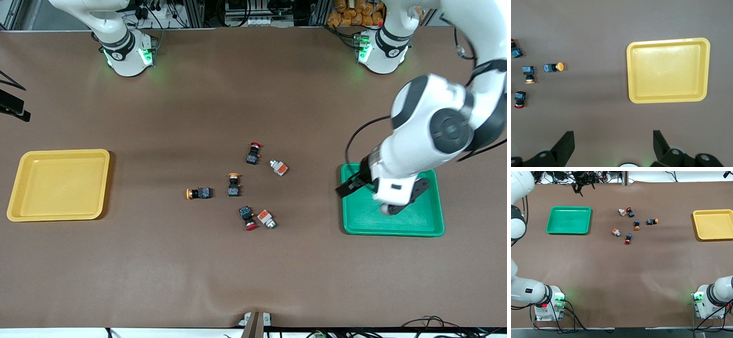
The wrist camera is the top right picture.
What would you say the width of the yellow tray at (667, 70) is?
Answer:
33.5 cm
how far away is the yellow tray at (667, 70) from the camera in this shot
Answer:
58.6 cm
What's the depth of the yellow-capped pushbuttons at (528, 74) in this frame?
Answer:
60.4 cm
